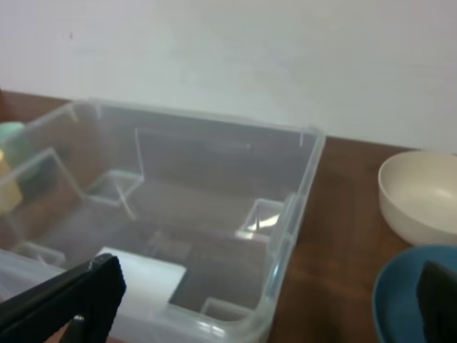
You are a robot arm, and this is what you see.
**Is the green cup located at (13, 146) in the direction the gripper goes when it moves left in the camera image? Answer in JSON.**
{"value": "yes"}

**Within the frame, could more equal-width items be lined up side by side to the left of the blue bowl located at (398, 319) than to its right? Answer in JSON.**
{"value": "yes"}

